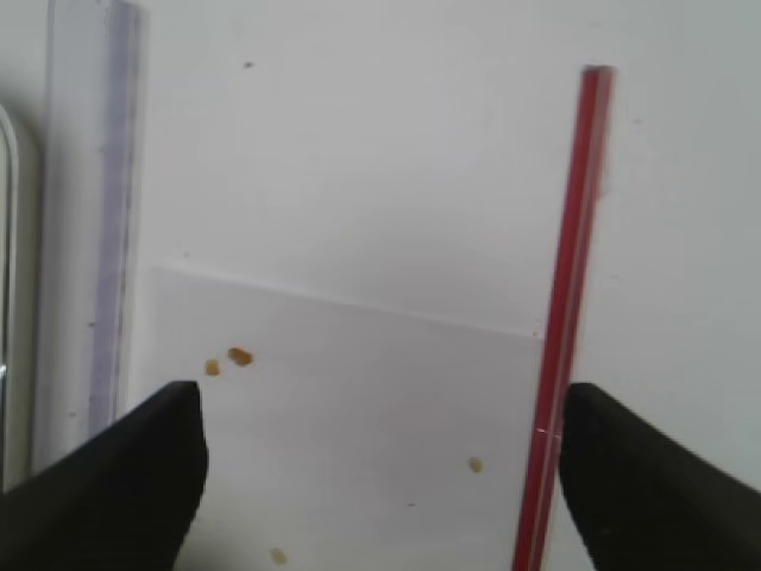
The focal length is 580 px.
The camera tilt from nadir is 8°.
